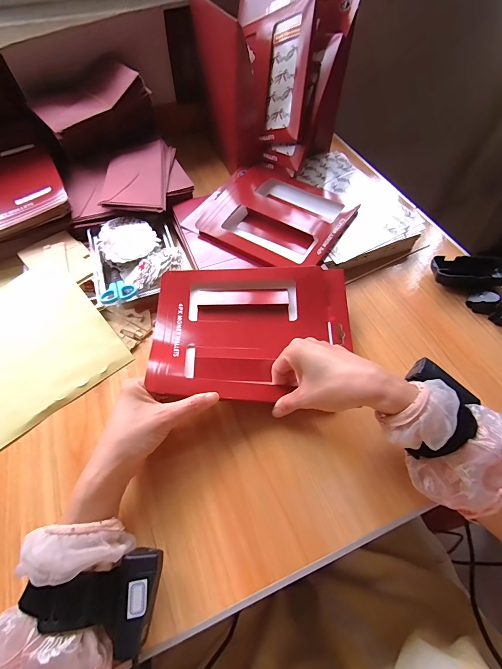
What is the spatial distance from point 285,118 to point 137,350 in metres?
0.44

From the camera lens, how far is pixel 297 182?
579 millimetres

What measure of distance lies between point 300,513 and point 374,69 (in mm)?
1884

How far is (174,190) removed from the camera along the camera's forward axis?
564mm

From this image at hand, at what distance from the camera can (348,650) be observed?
1.253ft

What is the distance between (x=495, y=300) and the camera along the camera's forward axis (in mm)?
448

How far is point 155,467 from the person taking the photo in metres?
0.36

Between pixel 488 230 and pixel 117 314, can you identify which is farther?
pixel 488 230

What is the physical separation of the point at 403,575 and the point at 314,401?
32.9 cm

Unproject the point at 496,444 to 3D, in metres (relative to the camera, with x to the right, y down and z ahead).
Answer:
(0.214, 0.096, 0.280)

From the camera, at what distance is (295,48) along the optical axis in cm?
48.8

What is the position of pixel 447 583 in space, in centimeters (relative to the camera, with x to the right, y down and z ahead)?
(26.8, 34.0, 43.9)

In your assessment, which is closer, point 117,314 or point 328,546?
point 328,546

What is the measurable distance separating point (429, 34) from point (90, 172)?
4.669 feet

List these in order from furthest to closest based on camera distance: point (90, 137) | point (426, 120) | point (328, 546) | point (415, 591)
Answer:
1. point (426, 120)
2. point (90, 137)
3. point (415, 591)
4. point (328, 546)

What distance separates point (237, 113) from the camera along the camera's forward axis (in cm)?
54.9

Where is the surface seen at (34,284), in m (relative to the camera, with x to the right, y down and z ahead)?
(-0.322, -0.075, 0.478)

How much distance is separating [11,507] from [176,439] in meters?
0.18

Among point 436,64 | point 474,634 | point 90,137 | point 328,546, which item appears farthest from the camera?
point 436,64

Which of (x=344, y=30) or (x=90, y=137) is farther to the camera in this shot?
(x=90, y=137)

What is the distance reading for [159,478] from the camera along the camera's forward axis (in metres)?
0.35

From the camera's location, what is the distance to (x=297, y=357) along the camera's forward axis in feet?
1.09

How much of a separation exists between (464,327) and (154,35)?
2.428ft
